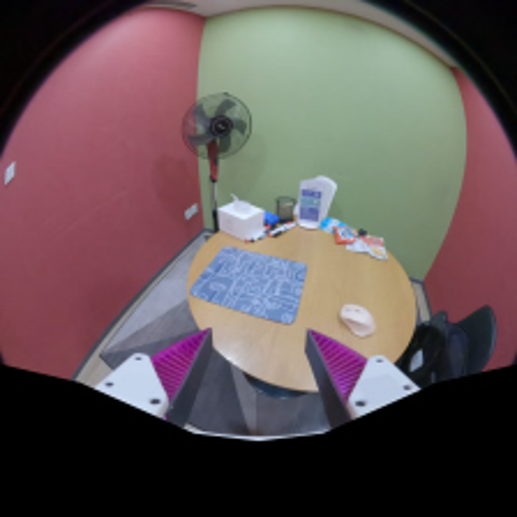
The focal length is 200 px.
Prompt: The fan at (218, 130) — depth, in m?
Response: Its depth is about 0.985 m.

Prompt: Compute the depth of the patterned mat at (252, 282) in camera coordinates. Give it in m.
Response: Maybe 0.591 m.

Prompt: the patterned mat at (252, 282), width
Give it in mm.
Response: Maybe 294 mm.

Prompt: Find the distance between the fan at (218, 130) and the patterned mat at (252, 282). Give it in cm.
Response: Looks like 92.8 cm.

